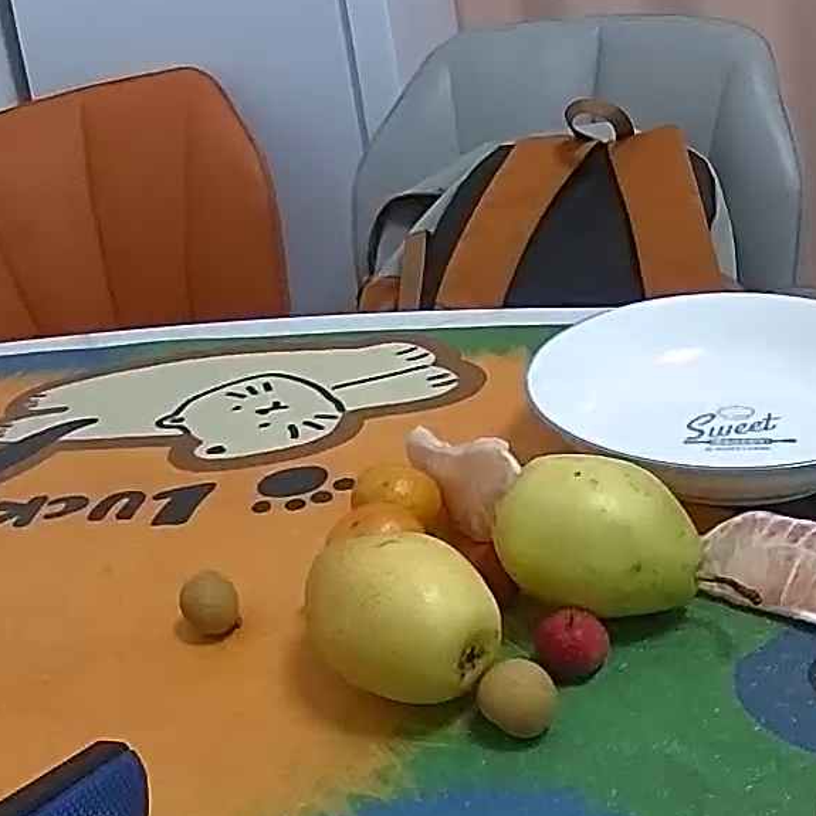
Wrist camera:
### Horizontal direction for moving the white ceramic plate at (x=744, y=398) to the big green-yellow pear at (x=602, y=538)? (left/right)
Format: JSON
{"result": "left"}

### Would a person carrying the white ceramic plate at (x=744, y=398) over to the small red fruit at (x=571, y=640) have to move it toward the right or the left side of the photo? Format: JSON
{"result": "left"}

### Take the white ceramic plate at (x=744, y=398) as the reference point: in the frame, is the small red fruit at (x=571, y=640) up or down from it? Format: JSON
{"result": "down"}

### is the big green-yellow pear down or up from the white ceramic plate at (x=744, y=398) in the frame
Format: JSON
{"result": "down"}

### Is the big green-yellow pear too wide to fit between gripper fingers opened all the way to 2cm? Format: JSON
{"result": true}

